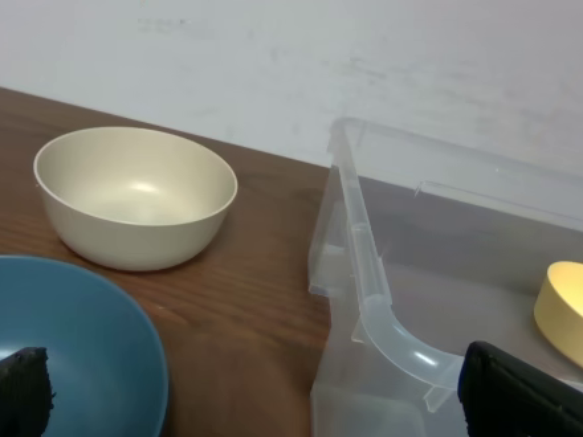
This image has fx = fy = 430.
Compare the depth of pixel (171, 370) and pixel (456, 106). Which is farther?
Pixel (456, 106).

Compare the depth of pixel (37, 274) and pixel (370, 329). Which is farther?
Pixel (37, 274).

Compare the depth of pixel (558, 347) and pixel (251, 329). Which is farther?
Pixel (558, 347).

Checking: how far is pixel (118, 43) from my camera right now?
Around 21 inches.

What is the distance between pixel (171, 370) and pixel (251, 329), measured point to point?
Around 3 inches.

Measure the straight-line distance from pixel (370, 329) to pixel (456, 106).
Around 19 inches.

